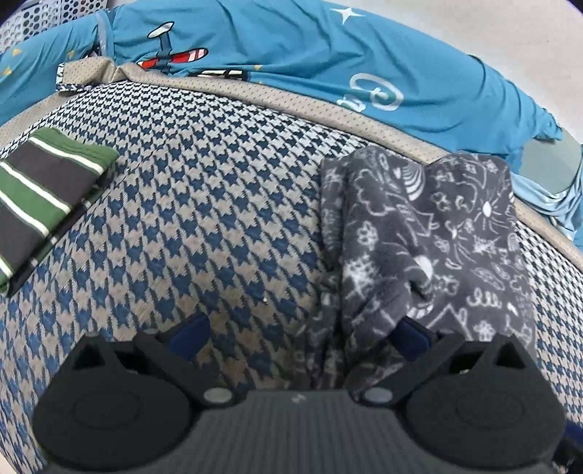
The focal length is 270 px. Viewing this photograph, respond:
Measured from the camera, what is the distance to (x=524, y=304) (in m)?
0.158

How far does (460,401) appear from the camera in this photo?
52 mm

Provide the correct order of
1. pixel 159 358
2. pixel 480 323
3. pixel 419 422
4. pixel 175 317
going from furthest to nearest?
pixel 175 317, pixel 480 323, pixel 159 358, pixel 419 422

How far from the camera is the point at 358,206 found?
0.167m

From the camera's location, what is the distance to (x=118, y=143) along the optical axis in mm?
252

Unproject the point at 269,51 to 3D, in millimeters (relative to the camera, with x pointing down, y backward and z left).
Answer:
(-291, -318, 42)

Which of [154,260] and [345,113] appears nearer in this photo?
[154,260]

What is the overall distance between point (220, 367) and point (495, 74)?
1.571 feet

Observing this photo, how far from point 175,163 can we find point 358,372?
246 mm

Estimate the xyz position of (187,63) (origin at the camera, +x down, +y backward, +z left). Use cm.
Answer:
(-31.5, -35.0, 18.7)

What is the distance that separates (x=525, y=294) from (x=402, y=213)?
138mm

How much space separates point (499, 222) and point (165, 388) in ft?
0.972

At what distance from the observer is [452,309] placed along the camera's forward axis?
146mm

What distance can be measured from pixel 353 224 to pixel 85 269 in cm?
19.7

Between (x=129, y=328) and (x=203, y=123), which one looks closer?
(x=129, y=328)

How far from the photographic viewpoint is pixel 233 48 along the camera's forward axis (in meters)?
0.331

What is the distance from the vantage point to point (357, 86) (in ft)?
1.057

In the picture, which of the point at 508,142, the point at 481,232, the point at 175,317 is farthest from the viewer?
the point at 508,142

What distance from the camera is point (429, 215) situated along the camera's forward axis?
0.196 meters

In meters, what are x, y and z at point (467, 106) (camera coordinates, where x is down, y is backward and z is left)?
(-0.200, -0.282, -0.235)

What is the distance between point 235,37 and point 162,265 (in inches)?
14.59

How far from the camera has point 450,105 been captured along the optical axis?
0.291m

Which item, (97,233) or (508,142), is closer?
(97,233)
